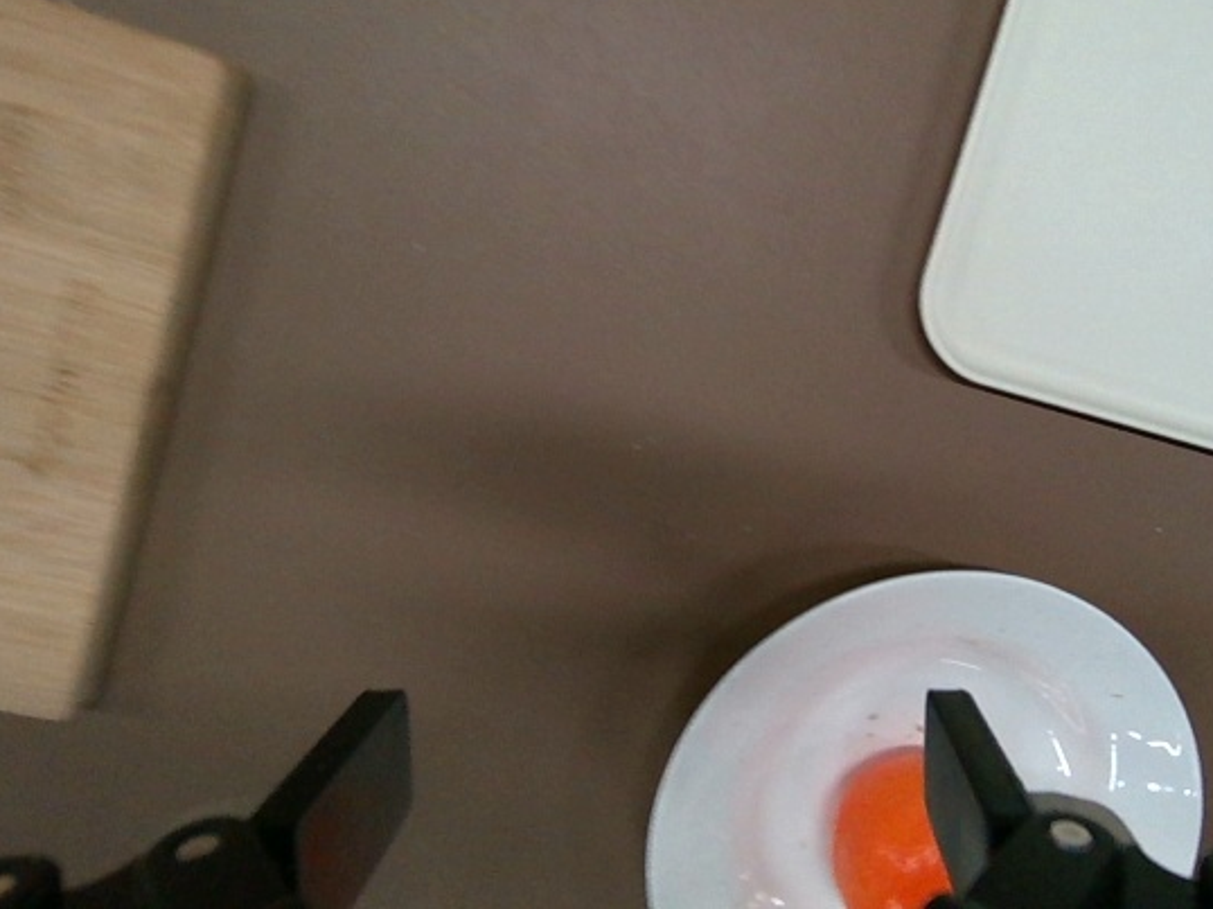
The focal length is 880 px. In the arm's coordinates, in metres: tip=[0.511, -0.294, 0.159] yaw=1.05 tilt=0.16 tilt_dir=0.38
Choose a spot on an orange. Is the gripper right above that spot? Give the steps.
Orange: pixel (880, 837)
Where the gripper would land: (641, 458)
Gap right in the image ≈ 0.083 m
Gap up in the image ≈ -0.138 m
Image right, in the arm's axes = (cos(yaw), sin(yaw)) = (cos(1.05), sin(1.05)) = (0.498, 0.867)
Image up, in the arm's axes = (-sin(yaw), cos(yaw)) = (-0.867, 0.498)
Move = gap right × image right + gap up × image up = 0.083 × (0.498, 0.867) + (-0.138) × (-0.867, 0.498) = (0.161, 0.003) m
New position = tip + move = (0.511, -0.294) + (0.161, 0.003) = (0.672, -0.291) m
Length of the move = √(0.161² + 0.003²) = 0.161 m
Lined up (within 0.02 m)? 0.161 ≥ 0.02, so no
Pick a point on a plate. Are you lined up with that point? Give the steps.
Plate: pixel (763, 777)
Where the gripper would land: (641, 458)
Gap right in the image ≈ 0.043 m
Gap up in the image ≈ -0.132 m
Image right, in the arm's axes = (cos(yaw), sin(yaw)) = (cos(1.05), sin(1.05)) = (0.498, 0.867)
Image up, in the arm's axes = (-sin(yaw), cos(yaw)) = (-0.867, 0.498)
Move = gap right × image right + gap up × image up = 0.043 × (0.498, 0.867) + (-0.132) × (-0.867, 0.498) = (0.136, -0.028) m
New position = tip + move = (0.511, -0.294) + (0.136, -0.028) = (0.647, -0.322) m
Length of the move = √(0.136² + (-0.028)²) = 0.139 m
Lined up (within 0.02 m)? 0.139 ≥ 0.02, so no
